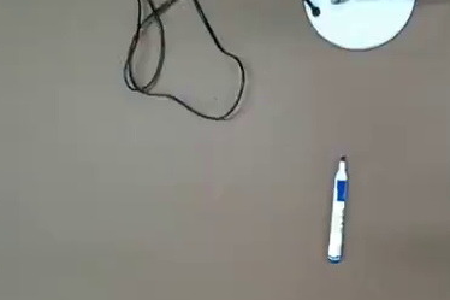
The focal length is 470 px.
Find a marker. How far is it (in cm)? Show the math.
Pixel: (342, 176)
Edge pixels: (334, 263), (342, 157)
Apparent size = √((342 − 334)² + (263 − 157)²) = 106 px
Actual size ≈ 13.8 cm
Depth = focal length × actual size ÷ apparent size = 470 × 13.8 ÷ 106 = 61.2 cm
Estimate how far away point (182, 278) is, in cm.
63.6
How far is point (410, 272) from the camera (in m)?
0.608
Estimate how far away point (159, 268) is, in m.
0.638
